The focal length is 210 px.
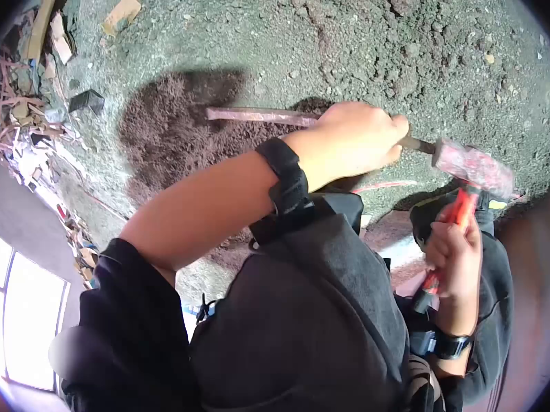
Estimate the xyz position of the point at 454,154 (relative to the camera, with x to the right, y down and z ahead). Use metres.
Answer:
(0.179, -0.053, 0.149)

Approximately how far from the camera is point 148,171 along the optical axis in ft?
1.37

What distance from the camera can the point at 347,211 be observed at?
287 mm

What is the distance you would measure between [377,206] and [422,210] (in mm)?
114

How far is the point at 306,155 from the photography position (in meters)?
0.17

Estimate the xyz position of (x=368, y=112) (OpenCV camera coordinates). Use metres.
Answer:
(0.090, -0.091, 0.175)

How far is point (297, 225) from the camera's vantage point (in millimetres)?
211

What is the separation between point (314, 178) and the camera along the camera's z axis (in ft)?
0.58

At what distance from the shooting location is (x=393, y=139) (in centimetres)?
18.0

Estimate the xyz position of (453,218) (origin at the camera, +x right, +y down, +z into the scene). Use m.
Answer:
(0.196, 0.012, 0.170)

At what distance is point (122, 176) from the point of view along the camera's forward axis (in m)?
0.43

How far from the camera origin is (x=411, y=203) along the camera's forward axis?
16.55 inches

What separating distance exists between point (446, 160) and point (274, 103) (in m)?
0.23

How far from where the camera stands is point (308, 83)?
0.24 metres
